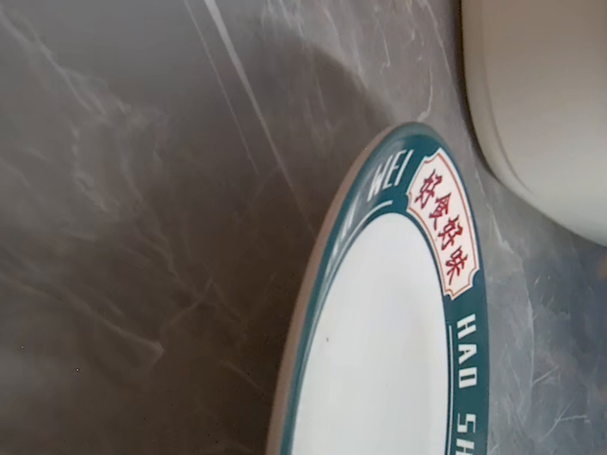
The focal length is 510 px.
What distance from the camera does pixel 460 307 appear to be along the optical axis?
8.39 inches

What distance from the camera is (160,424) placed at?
0.402 ft

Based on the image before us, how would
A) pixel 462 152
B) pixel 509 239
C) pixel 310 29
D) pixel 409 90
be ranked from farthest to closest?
1. pixel 509 239
2. pixel 462 152
3. pixel 409 90
4. pixel 310 29

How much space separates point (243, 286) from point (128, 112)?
0.06 m

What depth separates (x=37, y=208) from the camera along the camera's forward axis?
102mm

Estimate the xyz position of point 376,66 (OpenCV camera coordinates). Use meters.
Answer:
(0.028, -0.060, 0.209)

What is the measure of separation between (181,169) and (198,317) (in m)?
0.04

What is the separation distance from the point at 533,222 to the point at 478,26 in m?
0.15

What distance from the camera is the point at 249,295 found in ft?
0.49

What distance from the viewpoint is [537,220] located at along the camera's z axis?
36.5 cm

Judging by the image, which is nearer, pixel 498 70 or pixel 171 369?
pixel 171 369

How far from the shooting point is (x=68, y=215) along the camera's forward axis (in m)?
0.11

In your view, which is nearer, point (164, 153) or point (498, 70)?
point (164, 153)

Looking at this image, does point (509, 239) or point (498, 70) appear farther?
point (509, 239)

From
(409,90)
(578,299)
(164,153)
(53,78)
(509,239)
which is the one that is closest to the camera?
(53,78)

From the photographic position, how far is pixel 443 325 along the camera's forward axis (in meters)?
0.21

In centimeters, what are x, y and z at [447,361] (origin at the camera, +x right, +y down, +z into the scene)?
(5.8, 5.2, 21.2)

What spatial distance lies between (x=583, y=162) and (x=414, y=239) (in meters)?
0.11

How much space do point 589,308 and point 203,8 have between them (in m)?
0.46

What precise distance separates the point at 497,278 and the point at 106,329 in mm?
247

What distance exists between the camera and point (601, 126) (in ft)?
0.73

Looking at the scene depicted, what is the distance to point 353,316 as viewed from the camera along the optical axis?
157 mm

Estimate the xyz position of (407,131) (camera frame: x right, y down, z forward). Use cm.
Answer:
(2.8, -2.4, 14.2)
